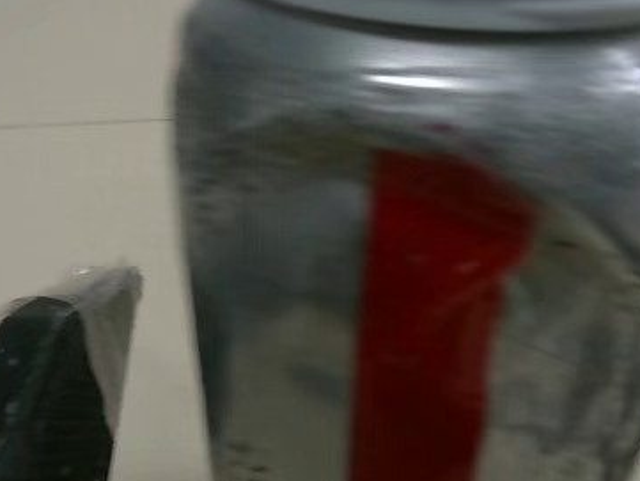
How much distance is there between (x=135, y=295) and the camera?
95mm

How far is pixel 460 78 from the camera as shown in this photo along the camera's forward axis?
0.053 metres

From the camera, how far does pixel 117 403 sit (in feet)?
0.291

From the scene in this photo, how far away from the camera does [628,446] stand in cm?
6.7

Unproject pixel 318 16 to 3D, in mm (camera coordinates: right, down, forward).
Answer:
(0, -17, 54)

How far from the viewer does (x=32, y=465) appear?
0.062 meters

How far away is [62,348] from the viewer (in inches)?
2.81

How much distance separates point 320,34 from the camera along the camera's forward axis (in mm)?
53

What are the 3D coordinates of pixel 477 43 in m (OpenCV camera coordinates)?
(0.012, -0.015, 0.054)

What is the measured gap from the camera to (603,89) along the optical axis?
64 millimetres

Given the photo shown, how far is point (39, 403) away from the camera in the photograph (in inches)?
2.52
